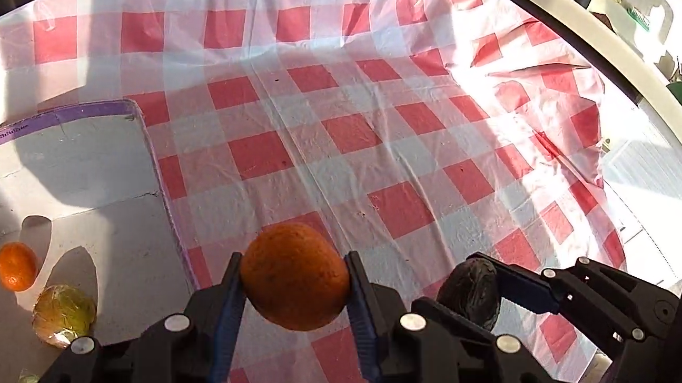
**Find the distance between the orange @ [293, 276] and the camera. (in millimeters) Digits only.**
95

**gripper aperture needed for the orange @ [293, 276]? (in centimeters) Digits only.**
3.7

